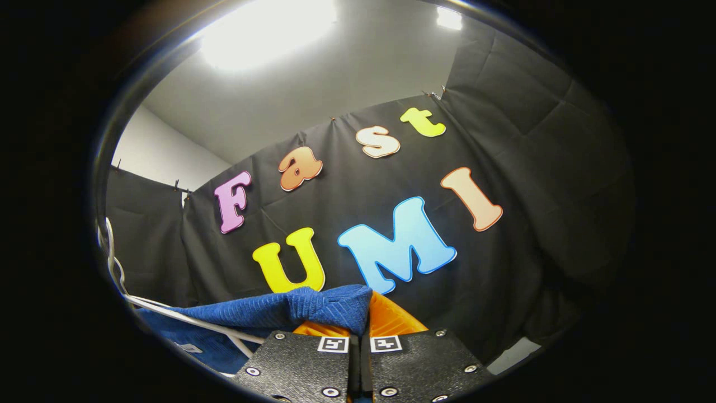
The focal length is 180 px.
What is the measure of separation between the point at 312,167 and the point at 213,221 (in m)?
0.61

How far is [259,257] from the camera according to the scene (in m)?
0.61

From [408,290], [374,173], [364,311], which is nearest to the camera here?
[364,311]

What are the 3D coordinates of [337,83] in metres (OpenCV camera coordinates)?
(-0.222, -1.376, 1.390)

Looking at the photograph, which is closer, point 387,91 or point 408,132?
point 408,132

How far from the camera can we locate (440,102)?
34.41 inches

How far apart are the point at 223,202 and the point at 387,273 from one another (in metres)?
0.83

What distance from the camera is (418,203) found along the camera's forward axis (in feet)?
2.12

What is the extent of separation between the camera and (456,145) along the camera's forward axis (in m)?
0.74

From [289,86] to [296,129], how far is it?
605 mm

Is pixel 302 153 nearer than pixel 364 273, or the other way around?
pixel 364 273

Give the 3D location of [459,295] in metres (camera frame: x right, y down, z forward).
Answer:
(0.359, 0.367, 0.493)

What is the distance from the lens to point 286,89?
1.29 meters

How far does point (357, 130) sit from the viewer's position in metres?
0.82

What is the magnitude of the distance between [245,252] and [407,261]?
0.65 meters

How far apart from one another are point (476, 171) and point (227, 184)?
121.9cm

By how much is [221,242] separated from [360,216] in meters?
0.67

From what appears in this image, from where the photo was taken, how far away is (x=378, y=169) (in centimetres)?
72.2

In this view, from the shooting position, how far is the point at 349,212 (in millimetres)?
660

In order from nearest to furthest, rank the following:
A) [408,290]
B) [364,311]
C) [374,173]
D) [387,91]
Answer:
1. [364,311]
2. [408,290]
3. [374,173]
4. [387,91]

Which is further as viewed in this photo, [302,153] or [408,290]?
[302,153]

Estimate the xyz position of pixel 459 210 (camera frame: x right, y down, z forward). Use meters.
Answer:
(0.388, 0.023, 0.620)

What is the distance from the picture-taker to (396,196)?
26.28 inches
